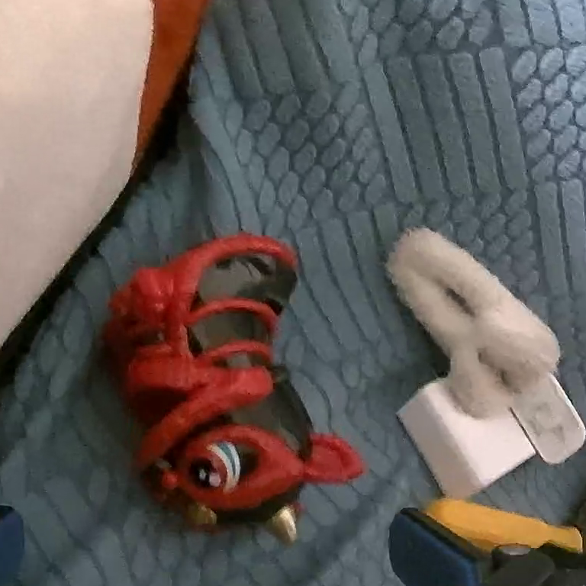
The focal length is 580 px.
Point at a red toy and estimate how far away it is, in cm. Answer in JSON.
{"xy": [230, 446], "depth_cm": 16.6}
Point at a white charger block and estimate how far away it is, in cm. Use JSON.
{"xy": [467, 453], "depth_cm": 22.9}
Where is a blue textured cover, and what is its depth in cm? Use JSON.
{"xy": [577, 88], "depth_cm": 17.4}
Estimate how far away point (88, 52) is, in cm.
13.7
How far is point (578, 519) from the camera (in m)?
0.251
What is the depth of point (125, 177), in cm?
19.6
